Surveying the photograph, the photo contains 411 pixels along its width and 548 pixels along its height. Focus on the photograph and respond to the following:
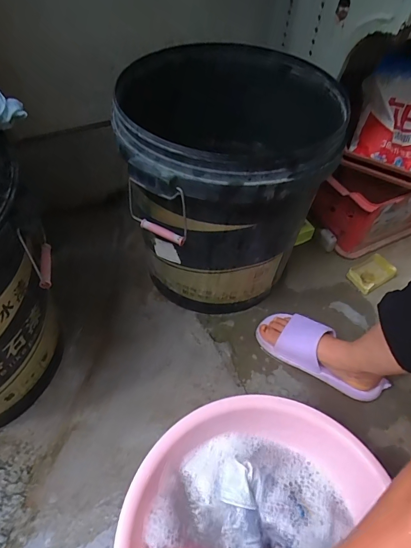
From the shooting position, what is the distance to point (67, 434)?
634mm

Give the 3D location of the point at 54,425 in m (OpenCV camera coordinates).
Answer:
(-0.268, 0.269, 0.644)

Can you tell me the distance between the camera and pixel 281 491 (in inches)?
21.32

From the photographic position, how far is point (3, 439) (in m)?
0.620

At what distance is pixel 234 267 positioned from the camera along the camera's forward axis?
645mm

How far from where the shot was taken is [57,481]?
58.6 cm

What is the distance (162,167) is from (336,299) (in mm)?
541

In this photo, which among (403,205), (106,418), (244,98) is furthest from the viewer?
(403,205)

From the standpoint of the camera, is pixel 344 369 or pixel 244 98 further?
pixel 244 98

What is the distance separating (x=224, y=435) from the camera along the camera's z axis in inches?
22.66

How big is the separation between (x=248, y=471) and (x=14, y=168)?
0.511 meters

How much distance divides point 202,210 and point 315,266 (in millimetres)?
454

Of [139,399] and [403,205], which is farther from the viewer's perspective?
[403,205]

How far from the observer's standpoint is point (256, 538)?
0.500m

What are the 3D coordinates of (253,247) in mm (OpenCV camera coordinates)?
(81, -45, 610)

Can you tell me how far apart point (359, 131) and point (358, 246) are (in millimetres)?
269

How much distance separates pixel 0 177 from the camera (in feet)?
1.263

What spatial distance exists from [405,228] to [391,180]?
21.0 cm

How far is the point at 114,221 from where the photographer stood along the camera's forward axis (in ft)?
3.205

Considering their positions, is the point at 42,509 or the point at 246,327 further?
the point at 246,327

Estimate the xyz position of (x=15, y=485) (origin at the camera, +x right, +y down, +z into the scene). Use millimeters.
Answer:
(-304, 338, 581)

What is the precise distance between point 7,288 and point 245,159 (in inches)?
13.80

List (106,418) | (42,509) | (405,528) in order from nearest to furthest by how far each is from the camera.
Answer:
(405,528) < (42,509) < (106,418)
